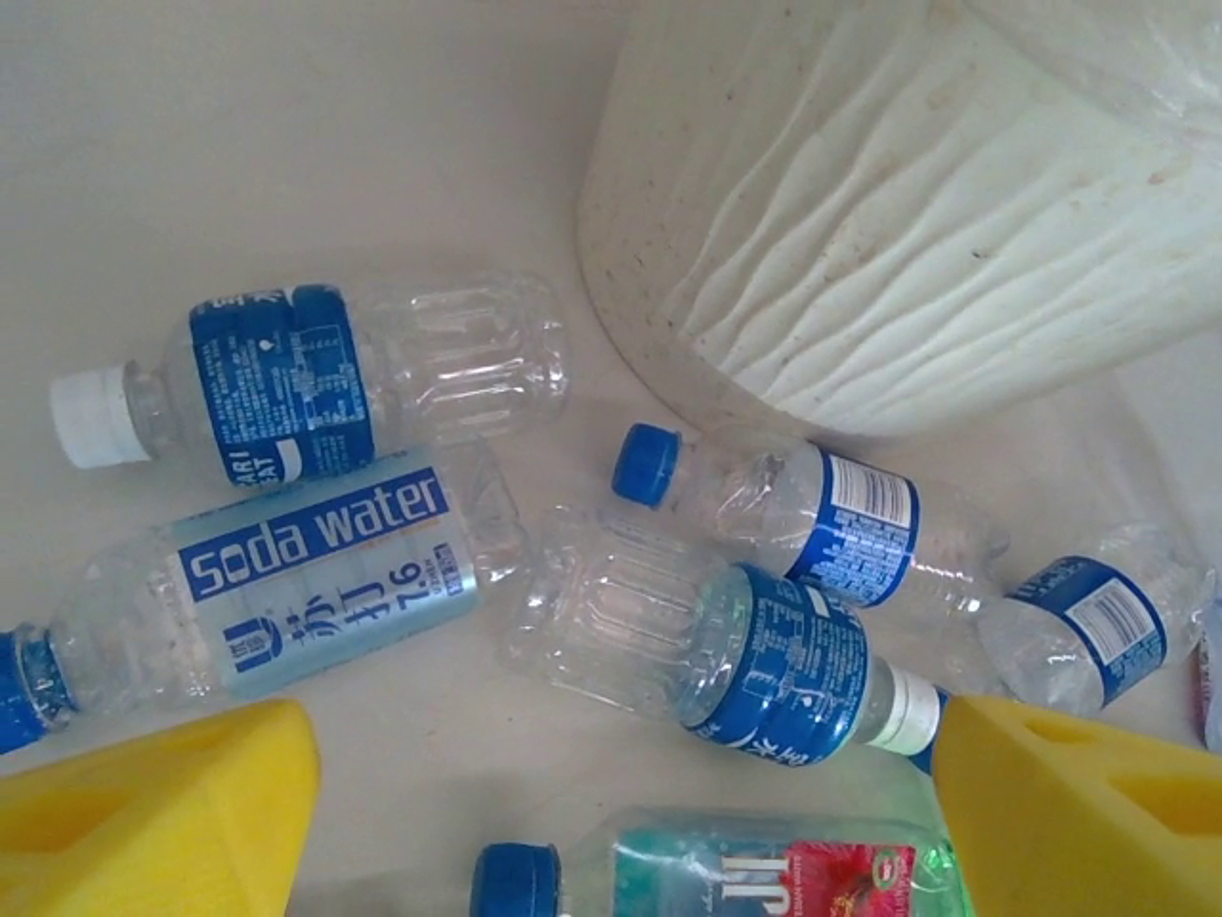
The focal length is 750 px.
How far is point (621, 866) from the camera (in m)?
0.23
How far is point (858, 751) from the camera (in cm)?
30.5
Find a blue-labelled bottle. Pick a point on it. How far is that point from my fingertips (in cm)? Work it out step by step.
Where the fingertips would meet: pixel (624, 737), depth ≈ 9.4 cm
Blue-labelled bottle: pixel (308, 381), depth ≈ 22.9 cm
Ahead = object depth − fingertip depth = 22.9 − 9.4 = 13.5 cm
Right of the fingertips ≈ -9.4 cm
Down from the fingertips ≈ -5.8 cm
Distance = √(ahead² + right² + down²) = √(13.5² + (-9.4)² + (-5.8)²) = 17.4 cm
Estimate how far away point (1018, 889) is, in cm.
7.6
